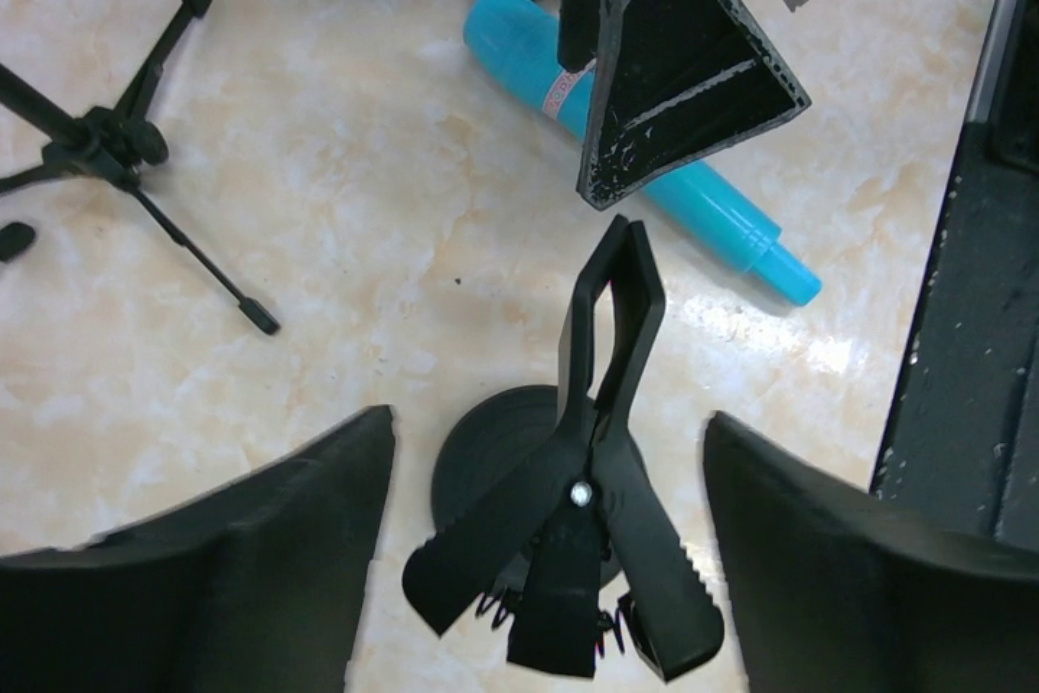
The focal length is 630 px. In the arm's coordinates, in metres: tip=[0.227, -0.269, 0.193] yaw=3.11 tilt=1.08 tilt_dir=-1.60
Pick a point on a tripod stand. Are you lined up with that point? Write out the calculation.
Tripod stand: at (110, 140)
Where the gripper would land if lowered vertically: (542, 427)
Offset right in the image ~ -0.218 m
Offset up in the image ~ 0.154 m
Image right, in the arm's axes = (cos(yaw), sin(yaw)) = (cos(3.11), sin(3.11)) = (-1.000, 0.032)
Image up, in the arm's axes = (-sin(yaw), cos(yaw)) = (-0.032, -1.000)
Move = offset right * image right + offset up * image up = -0.218 * (-1.000, 0.032) + 0.154 * (-0.032, -1.000) = (0.213, -0.161) m
Goal = tip + move = (0.227, -0.269) + (0.213, -0.161) = (0.440, -0.430) m
Length of the move = sqrt(0.213**2 + (-0.161)**2) = 0.267 m
Lined up (within 0.02 m)? 0.267 >= 0.02, so no
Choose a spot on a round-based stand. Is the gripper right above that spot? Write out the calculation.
Round-based stand: at (504, 429)
Where the gripper would land if lowered vertically: (542, 427)
Offset right in the image ~ -0.020 m
Offset up in the image ~ 0.013 m
Image right, in the arm's axes = (cos(yaw), sin(yaw)) = (cos(3.11), sin(3.11)) = (-1.000, 0.032)
Image up, in the arm's axes = (-sin(yaw), cos(yaw)) = (-0.032, -1.000)
Move = offset right * image right + offset up * image up = -0.020 * (-1.000, 0.032) + 0.013 * (-0.032, -1.000) = (0.020, -0.014) m
Goal = tip + move = (0.227, -0.269) + (0.020, -0.014) = (0.247, -0.283) m
Length of the move = sqrt(0.020**2 + (-0.014)**2) = 0.024 m
Lined up (within 0.02 m)? 0.024 >= 0.02, so no
